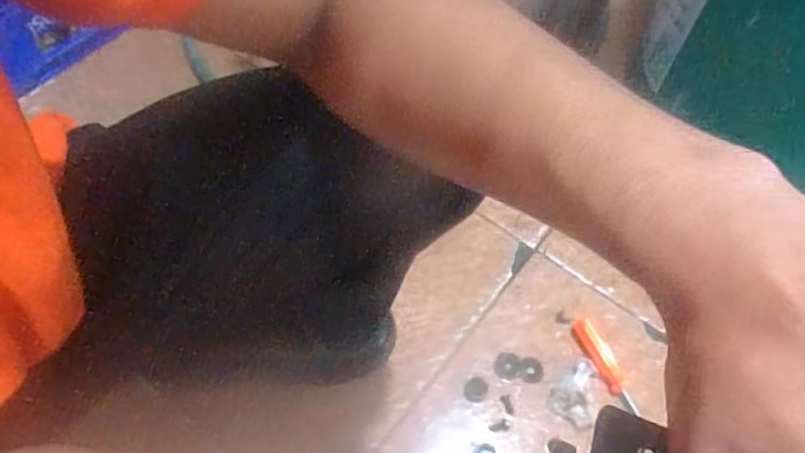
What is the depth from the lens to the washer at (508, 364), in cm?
67.7
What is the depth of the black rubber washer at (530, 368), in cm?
67.3
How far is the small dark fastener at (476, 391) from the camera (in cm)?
66.2
